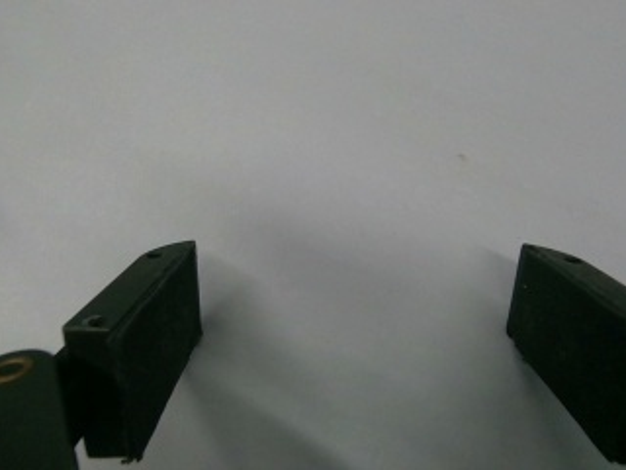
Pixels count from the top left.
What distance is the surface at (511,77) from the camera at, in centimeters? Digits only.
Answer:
15.4
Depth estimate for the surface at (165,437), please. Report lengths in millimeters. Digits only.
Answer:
96
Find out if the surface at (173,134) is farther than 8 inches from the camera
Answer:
no
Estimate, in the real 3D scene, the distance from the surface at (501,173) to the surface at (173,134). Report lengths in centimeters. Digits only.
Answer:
10.6
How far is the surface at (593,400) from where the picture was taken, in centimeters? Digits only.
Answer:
6.9
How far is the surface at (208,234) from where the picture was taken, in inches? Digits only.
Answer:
4.8
